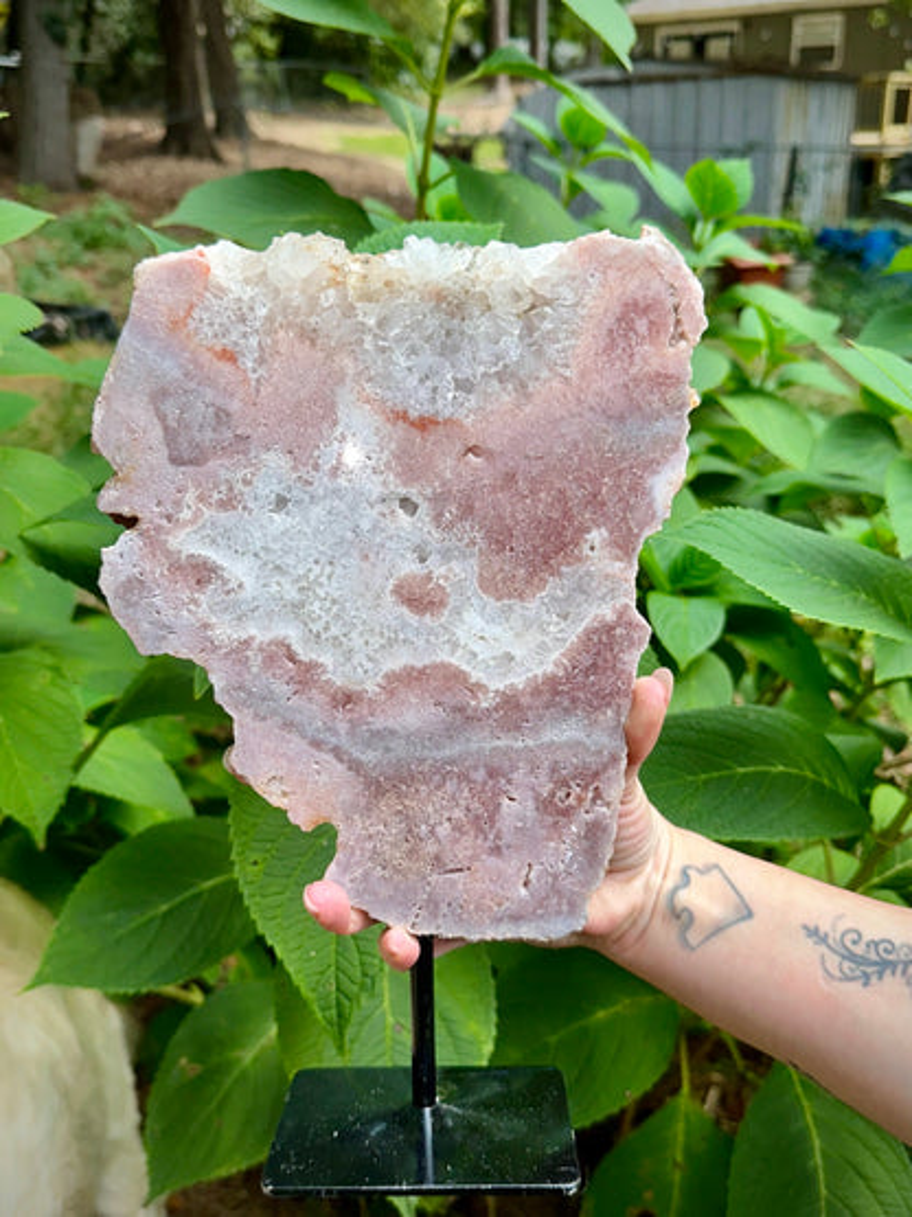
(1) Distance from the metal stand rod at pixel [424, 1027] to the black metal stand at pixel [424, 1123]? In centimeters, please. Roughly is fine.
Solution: around 4 cm
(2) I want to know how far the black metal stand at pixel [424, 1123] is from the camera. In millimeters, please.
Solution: around 652 mm
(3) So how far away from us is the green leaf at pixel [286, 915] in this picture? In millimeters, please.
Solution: around 675 mm
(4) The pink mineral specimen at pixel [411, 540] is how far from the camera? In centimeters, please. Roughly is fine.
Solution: around 60 cm
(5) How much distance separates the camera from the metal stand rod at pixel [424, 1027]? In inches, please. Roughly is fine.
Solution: around 25 in
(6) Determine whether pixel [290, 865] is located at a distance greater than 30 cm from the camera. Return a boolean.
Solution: true
